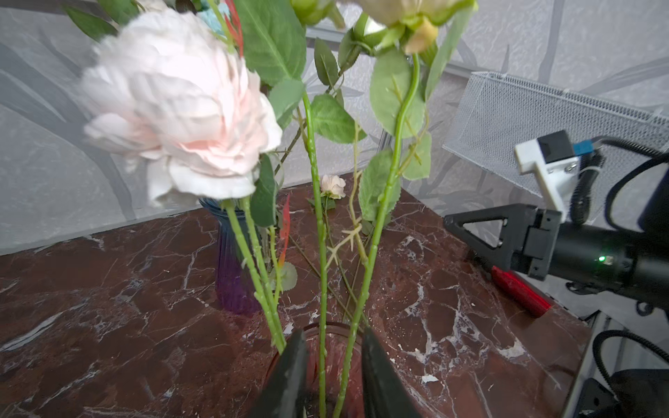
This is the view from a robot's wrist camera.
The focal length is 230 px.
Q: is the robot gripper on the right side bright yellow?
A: No, that gripper is black.
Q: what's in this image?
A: Pale flowers with green stems stand over a dark reddish marble-look tabletop, with a purple vase behind them and a black robot gripper on the right.
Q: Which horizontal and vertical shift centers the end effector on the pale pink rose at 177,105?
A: Roughly 2.1 inches left and 3.2 inches up.
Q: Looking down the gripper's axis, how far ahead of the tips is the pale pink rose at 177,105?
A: 1.0 inches more.
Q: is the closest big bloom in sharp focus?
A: No, it's a bit soft
